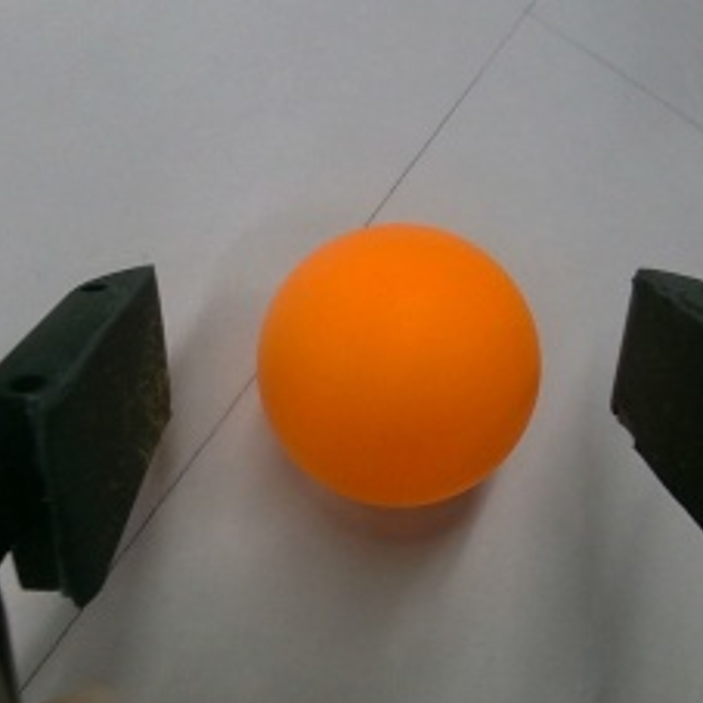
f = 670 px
How wide does the orange ball measure, in meters? Return JSON. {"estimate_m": 0.037}
i need the depth for the orange ball
Give it in meters. Return JSON. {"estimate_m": 0.080}
